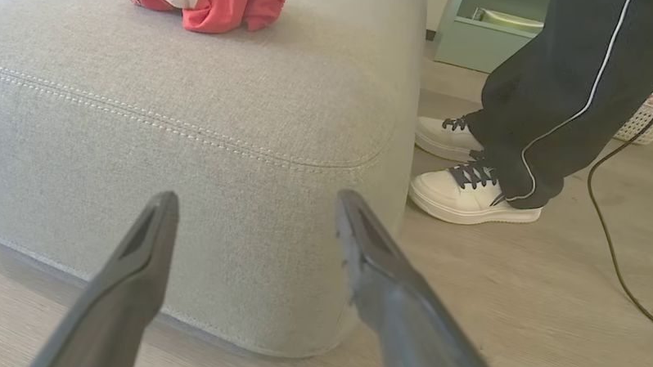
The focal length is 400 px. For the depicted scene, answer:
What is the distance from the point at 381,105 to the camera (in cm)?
39.3

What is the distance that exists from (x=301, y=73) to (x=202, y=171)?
13.4 cm

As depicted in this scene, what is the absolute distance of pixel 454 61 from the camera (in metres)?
1.575

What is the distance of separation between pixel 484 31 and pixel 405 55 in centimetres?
115.9

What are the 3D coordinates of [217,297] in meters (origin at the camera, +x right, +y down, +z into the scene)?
(-0.104, 0.108, 0.377)

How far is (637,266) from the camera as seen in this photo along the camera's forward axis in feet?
2.877

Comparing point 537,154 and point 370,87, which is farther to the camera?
point 537,154

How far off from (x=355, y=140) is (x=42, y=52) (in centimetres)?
29.7

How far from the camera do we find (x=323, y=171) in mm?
320

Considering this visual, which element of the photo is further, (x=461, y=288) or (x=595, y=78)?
(x=461, y=288)

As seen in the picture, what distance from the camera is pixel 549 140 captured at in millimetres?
746

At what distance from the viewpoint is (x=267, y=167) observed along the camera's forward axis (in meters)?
0.312

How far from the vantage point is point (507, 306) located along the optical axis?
0.720 metres

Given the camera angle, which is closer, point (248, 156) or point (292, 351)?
point (248, 156)

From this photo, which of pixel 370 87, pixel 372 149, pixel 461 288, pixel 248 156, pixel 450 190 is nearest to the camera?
pixel 248 156

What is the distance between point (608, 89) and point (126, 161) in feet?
2.179

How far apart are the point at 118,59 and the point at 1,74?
110 millimetres

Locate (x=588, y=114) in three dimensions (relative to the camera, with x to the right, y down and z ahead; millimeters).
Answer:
(404, -108, 672)

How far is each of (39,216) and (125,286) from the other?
39.5cm

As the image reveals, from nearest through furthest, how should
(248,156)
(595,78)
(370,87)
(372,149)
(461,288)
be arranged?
(248,156), (372,149), (370,87), (595,78), (461,288)

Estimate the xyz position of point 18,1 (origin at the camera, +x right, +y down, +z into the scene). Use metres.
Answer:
(-0.338, -0.201, 0.382)

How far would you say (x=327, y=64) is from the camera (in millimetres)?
398

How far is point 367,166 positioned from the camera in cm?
34.2
